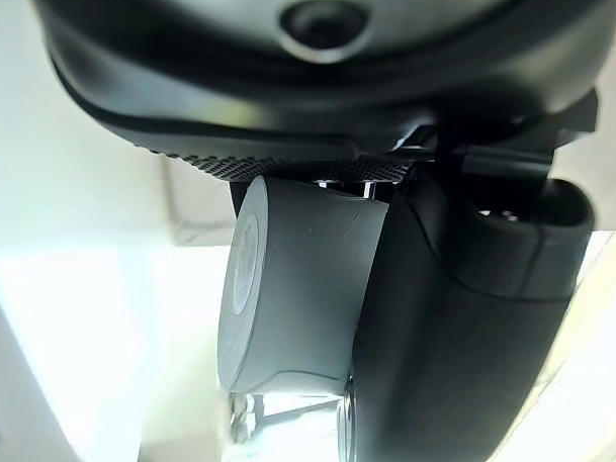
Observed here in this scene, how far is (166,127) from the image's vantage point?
5.6 centimetres

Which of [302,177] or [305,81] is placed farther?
[302,177]

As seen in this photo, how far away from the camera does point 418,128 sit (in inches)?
2.17

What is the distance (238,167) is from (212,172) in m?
0.013

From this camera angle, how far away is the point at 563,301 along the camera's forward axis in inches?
2.11

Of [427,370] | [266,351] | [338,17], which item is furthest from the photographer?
[266,351]

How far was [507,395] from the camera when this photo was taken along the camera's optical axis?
60mm

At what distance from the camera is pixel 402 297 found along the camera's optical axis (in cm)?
6.4

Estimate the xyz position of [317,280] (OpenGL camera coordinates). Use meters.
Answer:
(0.003, -0.014, -0.084)

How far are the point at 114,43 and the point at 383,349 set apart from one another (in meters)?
0.072

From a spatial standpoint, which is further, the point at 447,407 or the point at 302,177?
the point at 302,177

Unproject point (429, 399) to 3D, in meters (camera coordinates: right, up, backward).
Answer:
(0.026, -0.036, -0.063)

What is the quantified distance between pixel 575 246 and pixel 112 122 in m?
0.084

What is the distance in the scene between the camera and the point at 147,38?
0.042m

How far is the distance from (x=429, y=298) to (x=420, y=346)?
11 mm

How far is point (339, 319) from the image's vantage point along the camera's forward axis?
8.4 centimetres

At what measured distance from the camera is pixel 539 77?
1.72 inches

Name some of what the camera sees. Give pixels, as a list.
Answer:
- cup [292,279]
